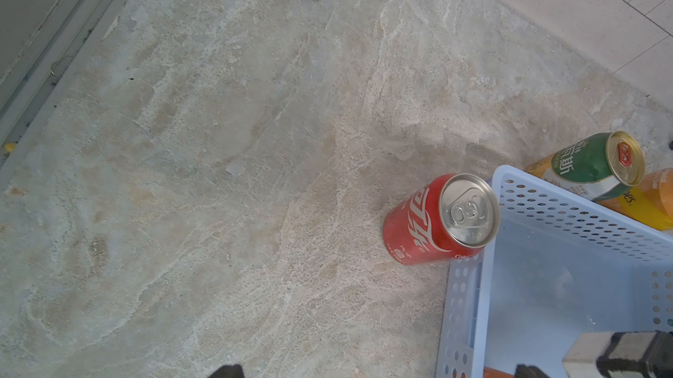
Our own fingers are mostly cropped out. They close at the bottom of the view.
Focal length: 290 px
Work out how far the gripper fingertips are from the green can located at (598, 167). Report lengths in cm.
Close to 30.6 centimetres.
